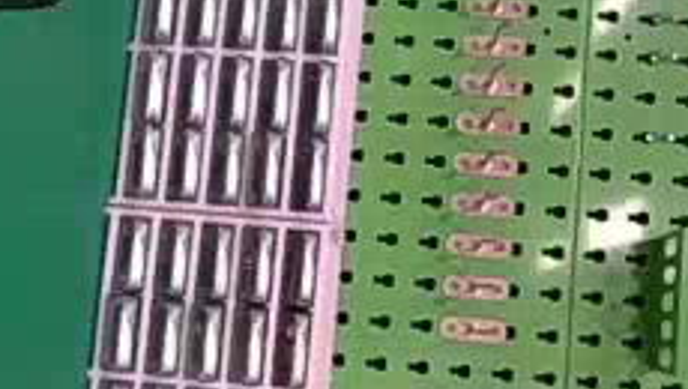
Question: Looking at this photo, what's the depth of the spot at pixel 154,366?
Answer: Roughly 24.5 in from the viewpoint.

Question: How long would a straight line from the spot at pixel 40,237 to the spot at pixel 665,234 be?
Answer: Just about 25.2 in.

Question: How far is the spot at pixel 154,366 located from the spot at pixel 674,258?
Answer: 22.2 in or so.

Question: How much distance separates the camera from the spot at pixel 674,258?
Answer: It's about 27.3 in away.

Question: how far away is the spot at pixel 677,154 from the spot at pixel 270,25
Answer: Best guess: 19.6 in.

